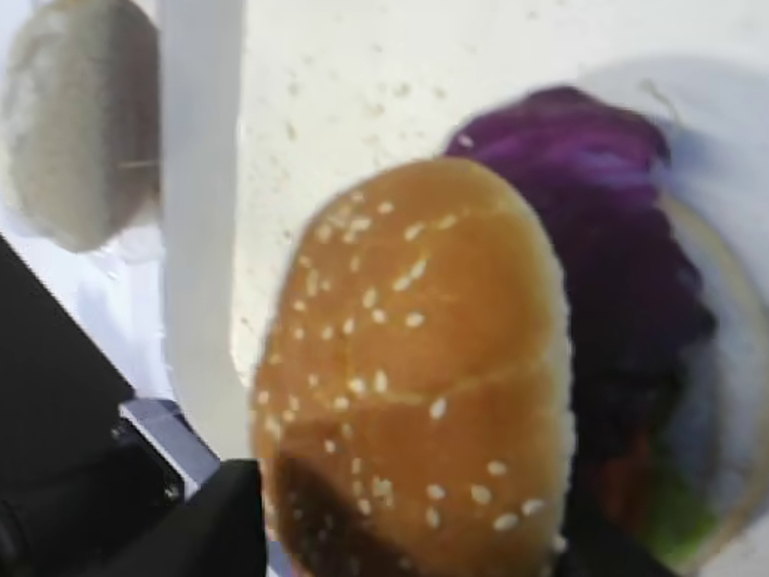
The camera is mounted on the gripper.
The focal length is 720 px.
<question>To aim at the bun near (417, 414), must I shift up or down in what my camera sees?</question>
<answer>up</answer>
